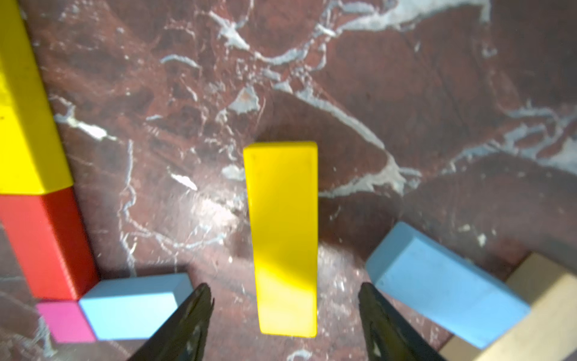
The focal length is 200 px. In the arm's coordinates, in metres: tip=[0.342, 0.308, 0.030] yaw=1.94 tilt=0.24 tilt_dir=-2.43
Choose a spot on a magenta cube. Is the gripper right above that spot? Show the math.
Magenta cube: pixel (71, 330)
Where the gripper would land: (285, 292)
Error right in the picture ≈ -0.130 m
Error up in the picture ≈ -0.042 m
Picture right, in the arm's axes = (cos(yaw), sin(yaw)) = (cos(1.94), sin(1.94)) = (-0.361, 0.933)
Picture up, in the arm's axes = (-sin(yaw), cos(yaw)) = (-0.933, -0.361)
Move = error right × picture right + error up × picture up = -0.130 × (-0.361, 0.933) + (-0.042) × (-0.933, -0.361) = (0.086, -0.106) m
New position = tip + move = (0.342, 0.308) + (0.086, -0.106) = (0.428, 0.202) m
Length of the move = √(0.086² + (-0.106)²) = 0.136 m
Lined up (within 0.02 m)? 0.136 ≥ 0.02, so no
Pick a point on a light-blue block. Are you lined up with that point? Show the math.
Light-blue block: pixel (413, 268)
Where the gripper would land: (285, 292)
Error right in the picture ≈ 0.056 m
Error up in the picture ≈ 0.016 m
Picture right, in the arm's axes = (cos(yaw), sin(yaw)) = (cos(1.94), sin(1.94)) = (-0.361, 0.933)
Picture up, in the arm's axes = (-sin(yaw), cos(yaw)) = (-0.933, -0.361)
Move = error right × picture right + error up × picture up = 0.056 × (-0.361, 0.933) + 0.016 × (-0.933, -0.361) = (-0.035, 0.046) m
New position = tip + move = (0.342, 0.308) + (-0.035, 0.046) = (0.307, 0.354) m
Length of the move = √((-0.035)² + 0.046²) = 0.058 m
Lined up (within 0.02 m)? 0.058 ≥ 0.02, so no
